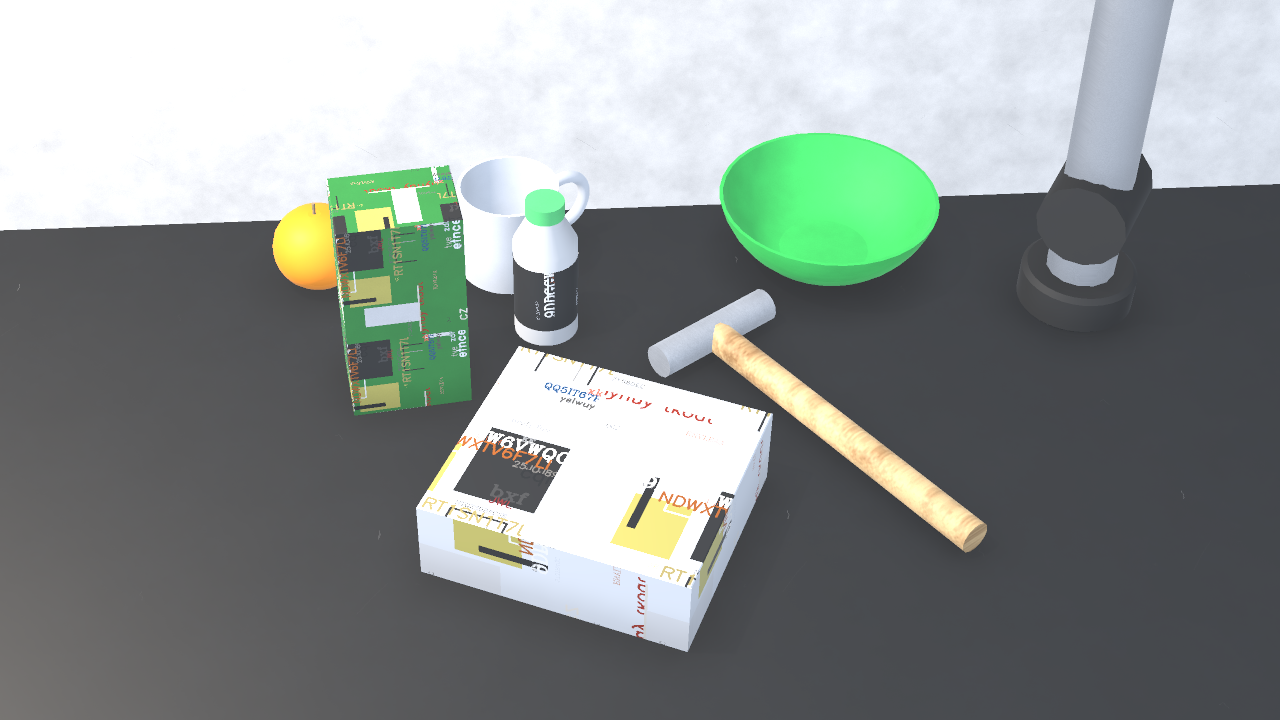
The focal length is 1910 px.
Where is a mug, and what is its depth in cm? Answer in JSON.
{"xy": [504, 196], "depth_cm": 157.6}
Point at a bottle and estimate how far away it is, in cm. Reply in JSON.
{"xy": [545, 271], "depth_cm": 144.9}
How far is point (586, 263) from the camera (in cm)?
157.6
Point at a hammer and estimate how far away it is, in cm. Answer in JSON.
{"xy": [812, 411], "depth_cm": 141.7}
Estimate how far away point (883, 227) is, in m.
1.604
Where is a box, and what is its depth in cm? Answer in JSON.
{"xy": [401, 288], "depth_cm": 136.3}
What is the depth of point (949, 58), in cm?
197.2
